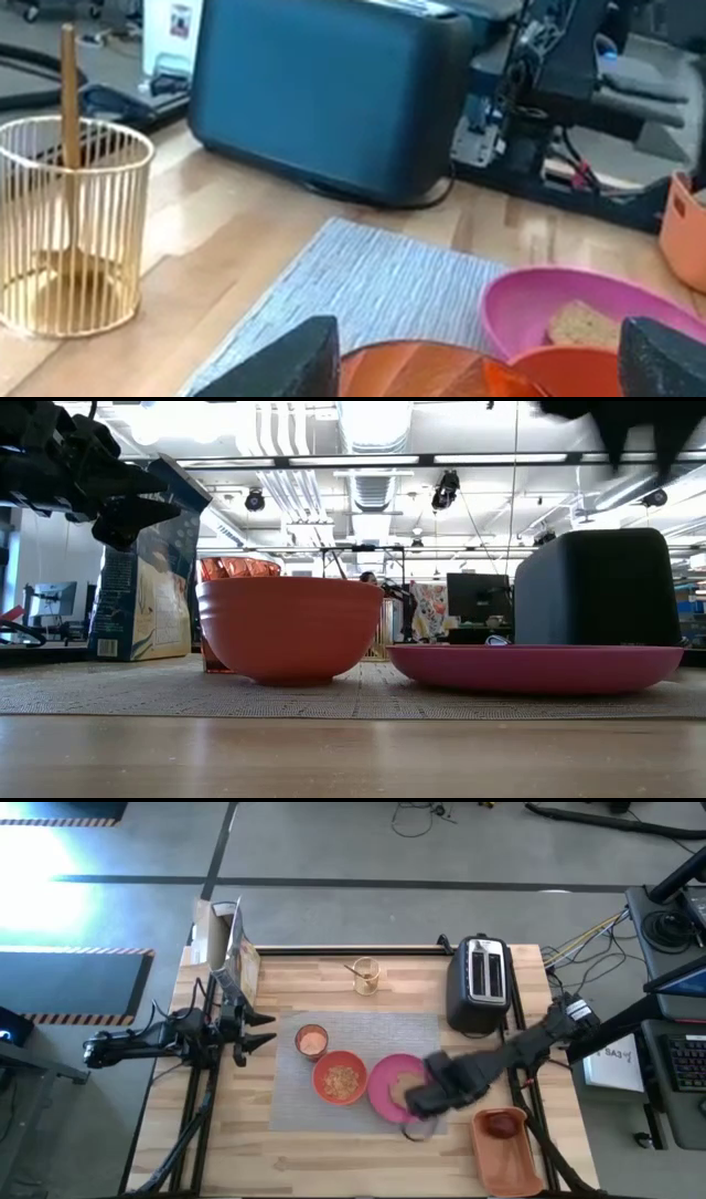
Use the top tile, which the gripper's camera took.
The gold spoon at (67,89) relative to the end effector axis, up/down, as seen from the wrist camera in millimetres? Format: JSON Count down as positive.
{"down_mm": -9}
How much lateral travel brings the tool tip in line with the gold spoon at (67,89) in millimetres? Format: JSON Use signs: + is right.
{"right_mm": -167}
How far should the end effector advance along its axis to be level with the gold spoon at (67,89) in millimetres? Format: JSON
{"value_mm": 207}
